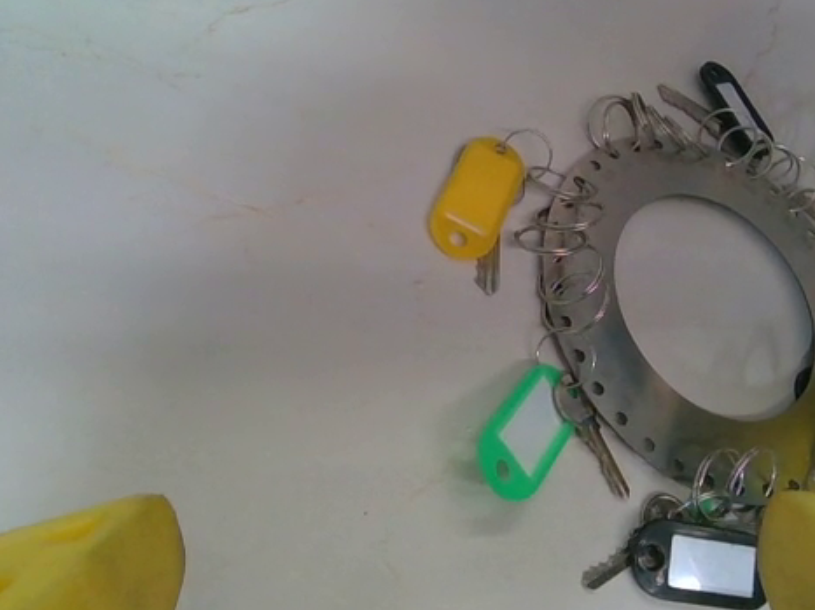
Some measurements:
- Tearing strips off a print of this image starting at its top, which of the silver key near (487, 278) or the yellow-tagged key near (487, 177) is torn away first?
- the yellow-tagged key
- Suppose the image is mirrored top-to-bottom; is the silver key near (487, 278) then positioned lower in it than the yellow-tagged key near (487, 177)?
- no
